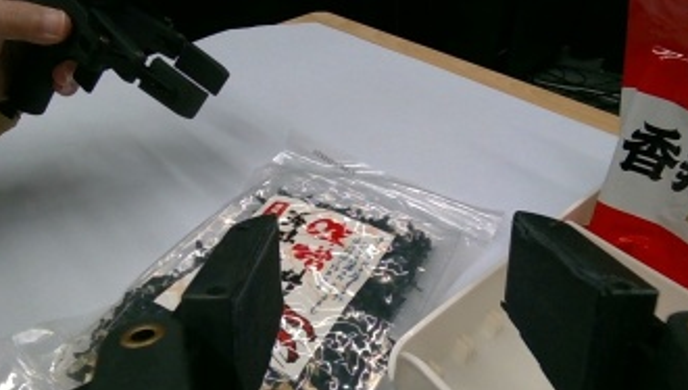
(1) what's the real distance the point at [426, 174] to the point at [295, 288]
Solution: Roughly 171mm
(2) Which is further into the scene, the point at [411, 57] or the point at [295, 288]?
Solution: The point at [411, 57]
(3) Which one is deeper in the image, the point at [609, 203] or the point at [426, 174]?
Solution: The point at [426, 174]
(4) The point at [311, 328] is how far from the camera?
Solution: Roughly 246mm
